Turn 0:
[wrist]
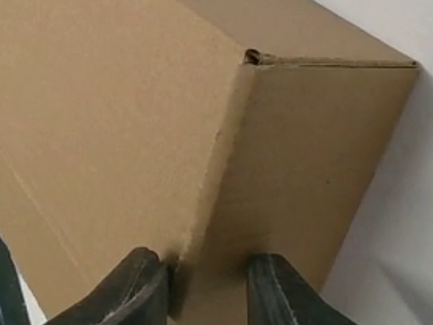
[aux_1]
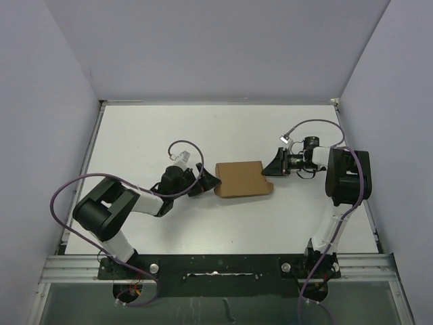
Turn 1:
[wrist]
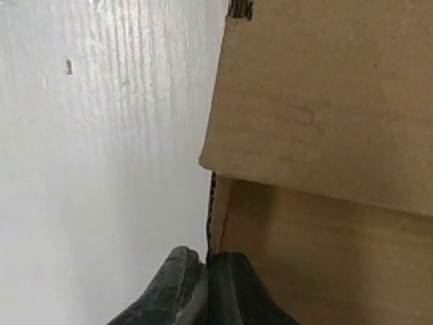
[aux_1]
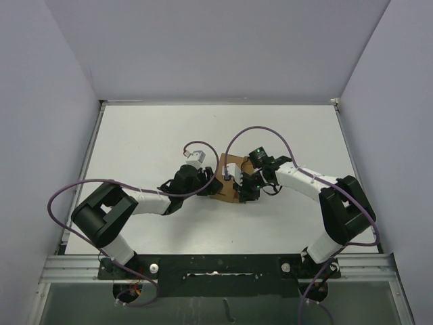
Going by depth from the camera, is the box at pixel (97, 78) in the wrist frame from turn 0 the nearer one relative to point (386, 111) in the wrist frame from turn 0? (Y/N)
N
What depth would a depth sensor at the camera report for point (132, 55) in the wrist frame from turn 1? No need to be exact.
about 0.18 meters
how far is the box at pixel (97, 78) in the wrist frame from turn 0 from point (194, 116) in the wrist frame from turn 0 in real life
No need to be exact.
about 0.05 meters
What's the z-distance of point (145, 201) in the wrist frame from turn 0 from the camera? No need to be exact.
about 0.15 meters
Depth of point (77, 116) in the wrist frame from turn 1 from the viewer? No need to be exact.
about 0.18 meters
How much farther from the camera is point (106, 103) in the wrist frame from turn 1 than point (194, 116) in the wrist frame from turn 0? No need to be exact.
0.05 meters
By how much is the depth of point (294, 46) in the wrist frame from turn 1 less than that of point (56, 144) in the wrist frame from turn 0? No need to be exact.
0.07 meters
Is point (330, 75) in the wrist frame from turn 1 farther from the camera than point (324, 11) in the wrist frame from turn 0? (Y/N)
N
